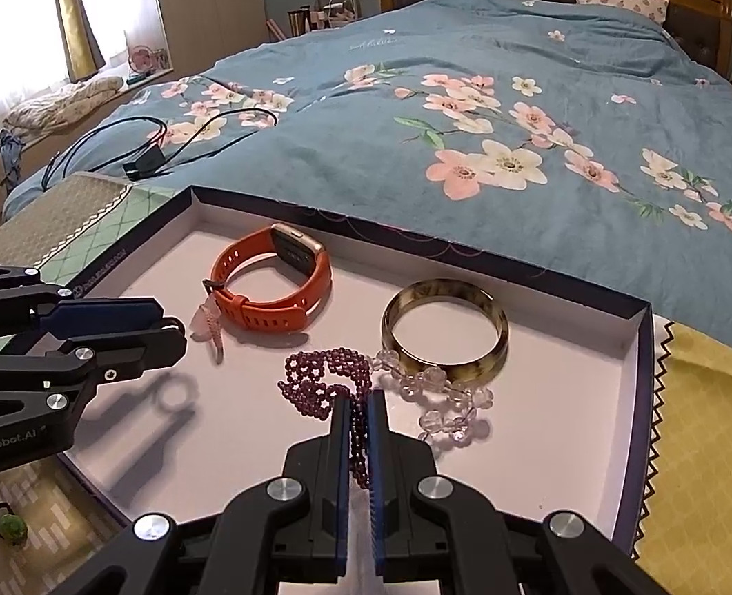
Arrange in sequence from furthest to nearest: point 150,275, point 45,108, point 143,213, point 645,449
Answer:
point 45,108 > point 143,213 > point 150,275 > point 645,449

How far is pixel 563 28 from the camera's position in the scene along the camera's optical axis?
1238mm

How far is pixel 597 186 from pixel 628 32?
1318 mm

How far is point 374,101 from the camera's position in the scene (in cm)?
55.5

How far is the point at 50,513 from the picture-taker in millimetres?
139

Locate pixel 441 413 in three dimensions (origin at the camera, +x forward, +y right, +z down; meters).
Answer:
(0.175, 0.032, 0.050)

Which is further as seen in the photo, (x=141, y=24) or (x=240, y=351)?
(x=141, y=24)

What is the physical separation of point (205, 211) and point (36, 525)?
0.232m

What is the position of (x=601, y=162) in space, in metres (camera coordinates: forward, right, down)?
(0.527, 0.343, -0.196)

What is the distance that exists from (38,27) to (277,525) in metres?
2.742

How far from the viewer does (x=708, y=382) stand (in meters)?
0.162

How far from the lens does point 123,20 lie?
1872 mm

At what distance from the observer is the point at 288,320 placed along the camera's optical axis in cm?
20.6

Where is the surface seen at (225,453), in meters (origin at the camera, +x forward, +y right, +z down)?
(0.166, -0.060, 0.067)

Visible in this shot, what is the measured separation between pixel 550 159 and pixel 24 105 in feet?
7.890

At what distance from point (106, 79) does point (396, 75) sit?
6.506ft

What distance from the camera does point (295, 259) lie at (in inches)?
9.43

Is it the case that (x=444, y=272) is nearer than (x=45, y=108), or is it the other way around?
(x=444, y=272)

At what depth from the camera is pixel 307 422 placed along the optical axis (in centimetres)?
17.7

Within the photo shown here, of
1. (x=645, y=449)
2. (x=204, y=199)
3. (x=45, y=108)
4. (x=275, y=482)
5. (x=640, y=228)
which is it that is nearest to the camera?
(x=275, y=482)

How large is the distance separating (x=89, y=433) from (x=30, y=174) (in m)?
2.081

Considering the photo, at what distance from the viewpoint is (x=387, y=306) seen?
8.26 inches

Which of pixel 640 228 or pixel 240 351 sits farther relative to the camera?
pixel 640 228
